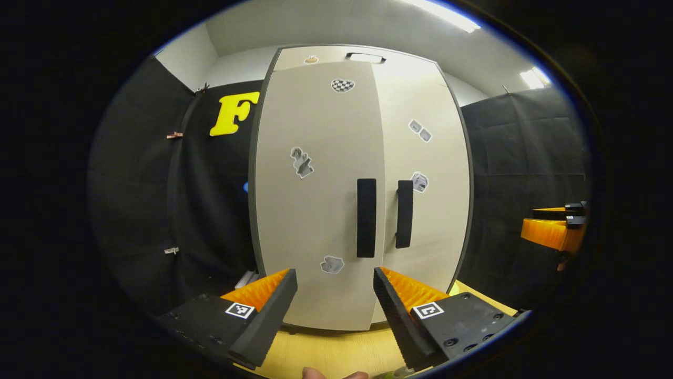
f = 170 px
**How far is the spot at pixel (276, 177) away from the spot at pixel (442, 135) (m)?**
About 0.373 m

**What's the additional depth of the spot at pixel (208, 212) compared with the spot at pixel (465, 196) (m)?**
About 0.402 m

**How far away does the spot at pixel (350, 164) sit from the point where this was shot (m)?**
About 0.270 m

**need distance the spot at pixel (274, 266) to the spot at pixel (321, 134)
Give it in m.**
About 0.310 m

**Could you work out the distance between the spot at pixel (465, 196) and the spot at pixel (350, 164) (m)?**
About 0.290 m

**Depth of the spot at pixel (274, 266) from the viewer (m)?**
About 0.304 m

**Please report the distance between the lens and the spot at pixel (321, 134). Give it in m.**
About 0.282 m

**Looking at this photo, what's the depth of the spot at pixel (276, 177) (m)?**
About 0.300 m

